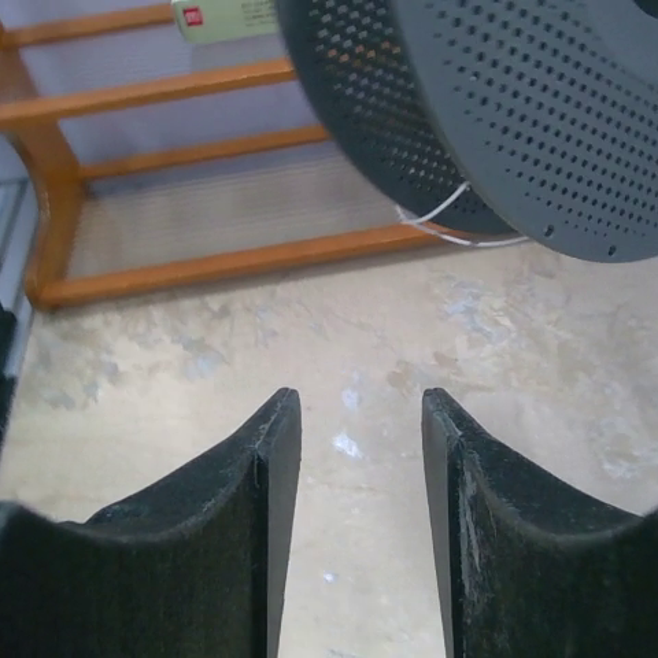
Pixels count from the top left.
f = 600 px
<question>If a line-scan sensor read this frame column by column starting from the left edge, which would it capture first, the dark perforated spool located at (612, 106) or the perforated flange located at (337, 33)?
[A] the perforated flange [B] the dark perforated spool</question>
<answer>[A]</answer>
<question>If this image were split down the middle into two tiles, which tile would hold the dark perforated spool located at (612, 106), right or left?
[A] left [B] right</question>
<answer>[B]</answer>
